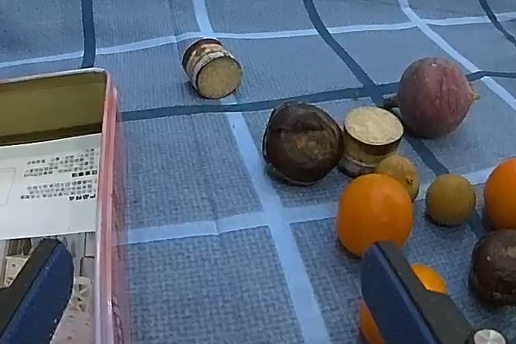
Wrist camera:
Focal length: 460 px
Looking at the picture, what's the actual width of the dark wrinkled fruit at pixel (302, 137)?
0.042 m
